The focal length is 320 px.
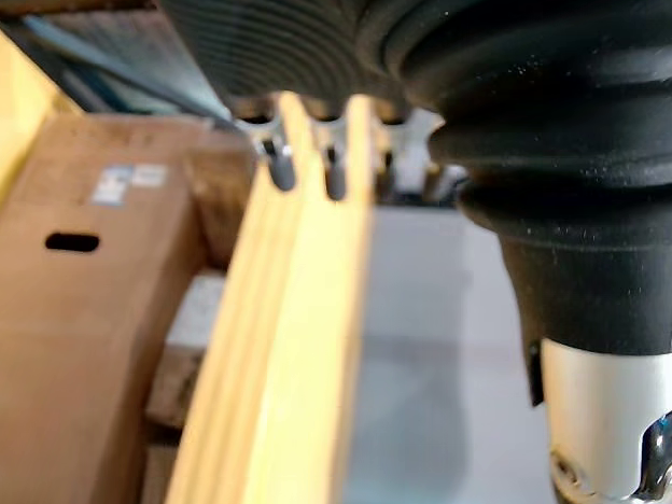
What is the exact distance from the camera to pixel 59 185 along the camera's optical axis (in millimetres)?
496

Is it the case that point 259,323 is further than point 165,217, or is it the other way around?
point 165,217

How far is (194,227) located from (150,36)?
458 millimetres

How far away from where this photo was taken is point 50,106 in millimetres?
551

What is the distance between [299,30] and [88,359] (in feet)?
1.54

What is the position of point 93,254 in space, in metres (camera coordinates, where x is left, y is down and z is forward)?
(0.324, 0.005, 0.450)

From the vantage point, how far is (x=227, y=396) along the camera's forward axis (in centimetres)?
21.6

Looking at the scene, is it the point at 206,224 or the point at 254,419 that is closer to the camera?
the point at 254,419

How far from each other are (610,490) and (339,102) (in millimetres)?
108

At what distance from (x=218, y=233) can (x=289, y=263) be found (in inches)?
11.50

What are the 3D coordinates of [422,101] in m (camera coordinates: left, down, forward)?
(-0.018, -0.031, 0.070)

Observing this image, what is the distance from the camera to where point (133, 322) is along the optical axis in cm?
41.1

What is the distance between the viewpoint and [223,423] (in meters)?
0.21

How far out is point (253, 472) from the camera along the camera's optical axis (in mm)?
201

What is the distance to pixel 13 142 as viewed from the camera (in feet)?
1.66

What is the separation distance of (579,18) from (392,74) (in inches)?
1.45

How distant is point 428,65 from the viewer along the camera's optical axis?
0.06 metres

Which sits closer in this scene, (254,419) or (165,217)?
(254,419)

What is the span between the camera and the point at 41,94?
53.6 cm

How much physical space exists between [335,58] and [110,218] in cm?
49.8

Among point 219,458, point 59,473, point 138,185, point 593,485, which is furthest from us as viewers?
point 138,185

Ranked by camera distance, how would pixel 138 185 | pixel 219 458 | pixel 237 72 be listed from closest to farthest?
pixel 237 72
pixel 219 458
pixel 138 185

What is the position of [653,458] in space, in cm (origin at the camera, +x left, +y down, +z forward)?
(-5.6, 3.7, 5.4)
